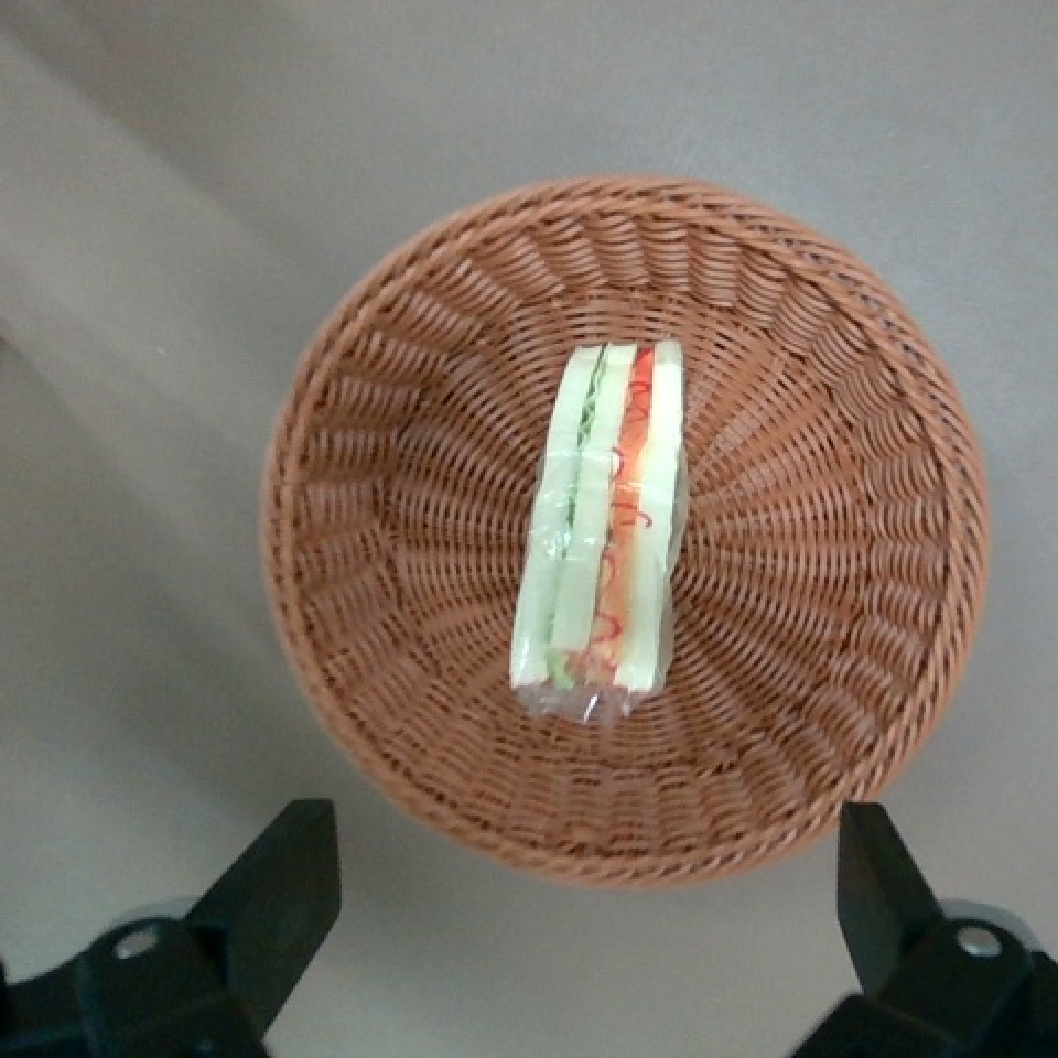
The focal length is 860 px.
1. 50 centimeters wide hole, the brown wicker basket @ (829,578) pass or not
Yes
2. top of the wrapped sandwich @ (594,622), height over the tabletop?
13.2 centimeters
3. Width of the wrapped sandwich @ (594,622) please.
5.2 centimeters
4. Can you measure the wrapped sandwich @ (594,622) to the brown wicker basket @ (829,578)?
14.1 centimeters
